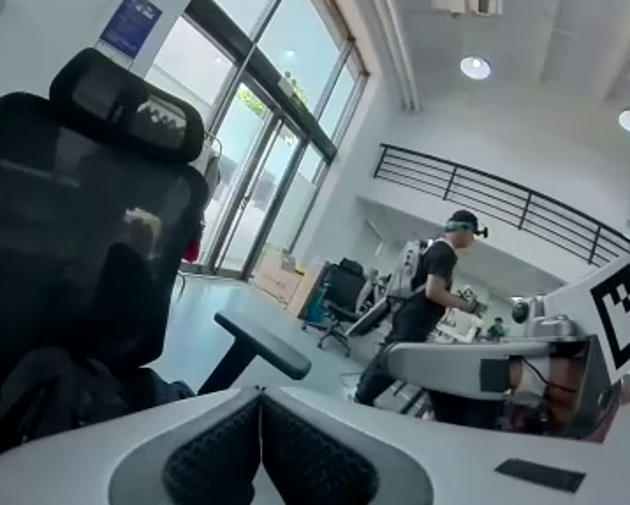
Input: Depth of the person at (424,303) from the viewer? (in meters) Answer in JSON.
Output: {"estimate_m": 1.721}
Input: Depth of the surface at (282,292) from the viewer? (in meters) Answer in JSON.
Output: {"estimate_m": 3.817}
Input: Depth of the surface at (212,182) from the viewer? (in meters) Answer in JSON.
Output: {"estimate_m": 2.173}
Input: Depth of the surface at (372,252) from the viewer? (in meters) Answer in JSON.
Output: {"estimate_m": 7.847}
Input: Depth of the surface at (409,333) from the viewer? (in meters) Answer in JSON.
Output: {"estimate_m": 1.714}
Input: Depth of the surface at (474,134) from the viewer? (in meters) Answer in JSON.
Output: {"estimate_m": 5.065}
